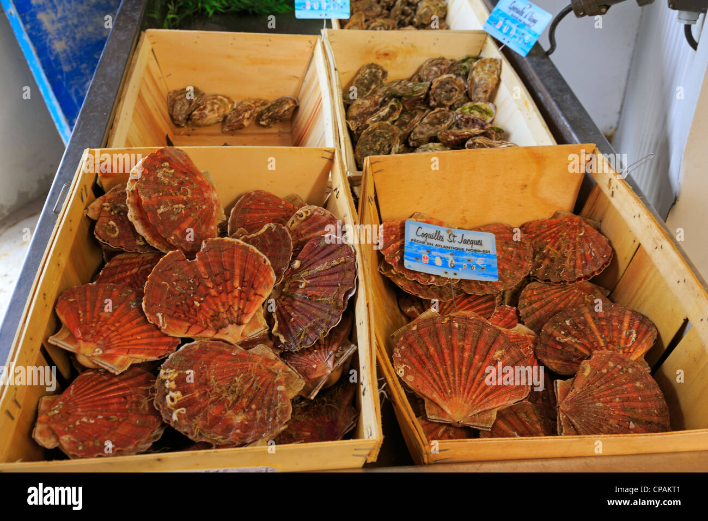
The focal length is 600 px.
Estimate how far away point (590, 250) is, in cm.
60.0
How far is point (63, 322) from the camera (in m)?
0.45
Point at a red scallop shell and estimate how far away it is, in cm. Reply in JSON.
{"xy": [458, 368], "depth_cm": 51.3}
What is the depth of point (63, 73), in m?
0.91
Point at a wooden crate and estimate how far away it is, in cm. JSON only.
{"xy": [412, 56], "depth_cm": 87.2}
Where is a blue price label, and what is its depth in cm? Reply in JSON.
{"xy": [450, 252], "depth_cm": 59.5}
